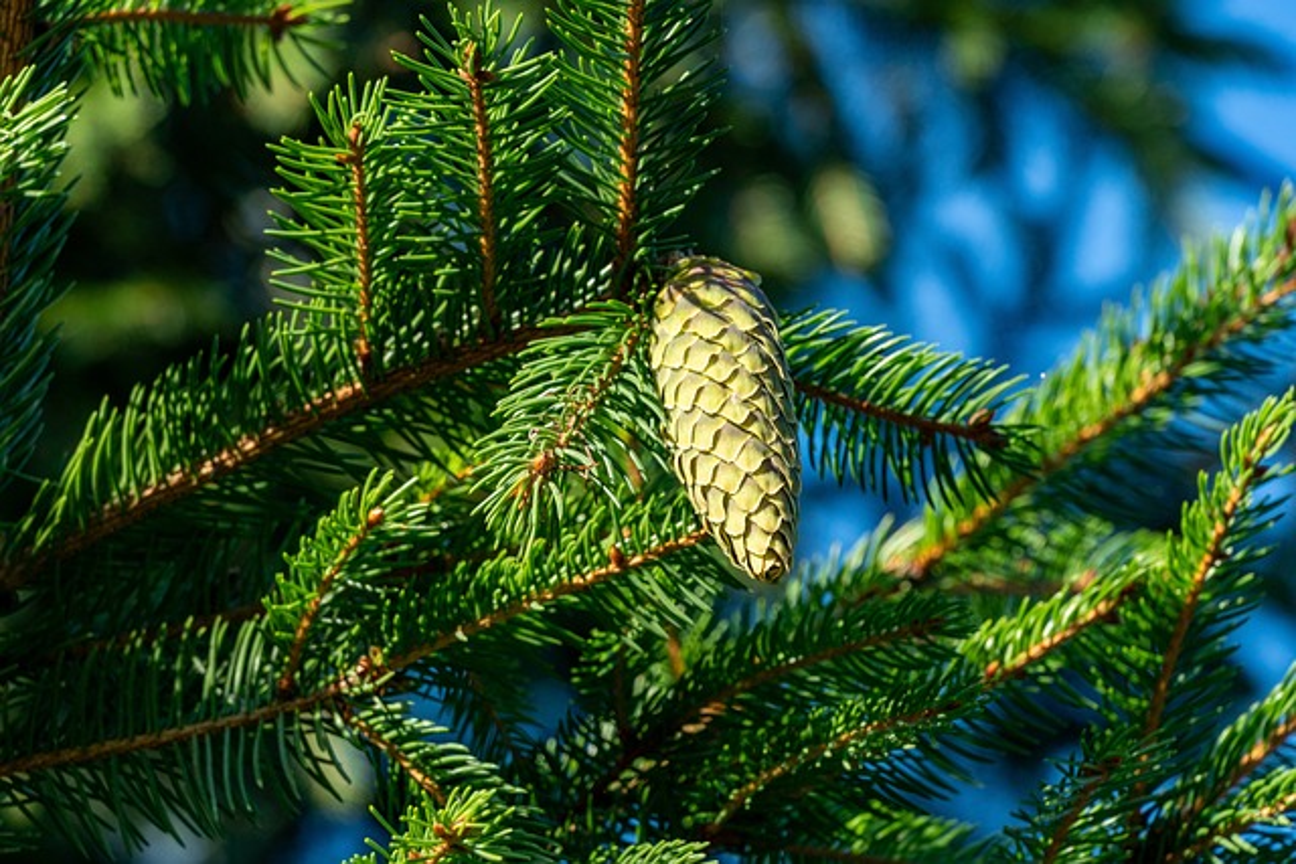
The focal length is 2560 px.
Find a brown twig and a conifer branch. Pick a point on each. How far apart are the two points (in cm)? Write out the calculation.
Brown twig: pixel (1199, 581), depth: about 72.3 cm
Conifer branch: pixel (744, 686), depth: about 72.7 cm
Gap in the image plane: about 13.2 cm
Depth gap = 72.7 - 72.3 = 0.4 cm
Distance = sqrt(gap in the image plane^2 + depth gap^2) = sqrt(13.2^2 + 0.4^2) = 13.2 cm
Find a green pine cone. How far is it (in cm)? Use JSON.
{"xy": [727, 411], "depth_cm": 64.5}
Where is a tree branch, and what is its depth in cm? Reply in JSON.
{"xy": [484, 181], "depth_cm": 66.2}
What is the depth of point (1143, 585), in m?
0.733
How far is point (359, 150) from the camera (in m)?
0.653
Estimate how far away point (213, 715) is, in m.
0.686
